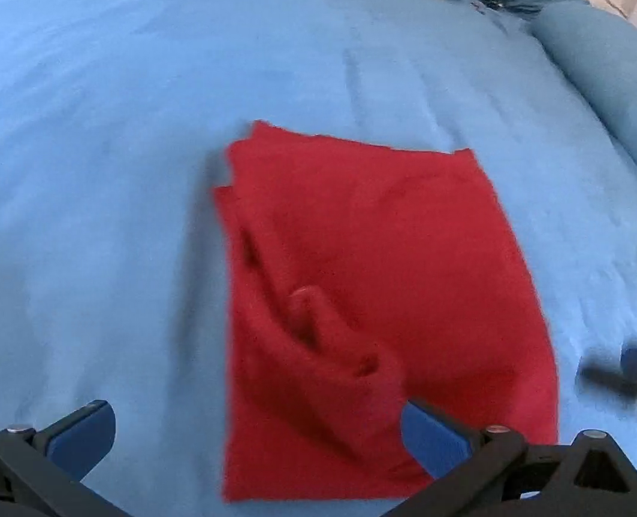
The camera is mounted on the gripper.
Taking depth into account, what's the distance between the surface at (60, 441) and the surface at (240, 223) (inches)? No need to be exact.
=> About 8 in
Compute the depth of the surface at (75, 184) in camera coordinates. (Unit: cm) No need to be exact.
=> About 27 cm
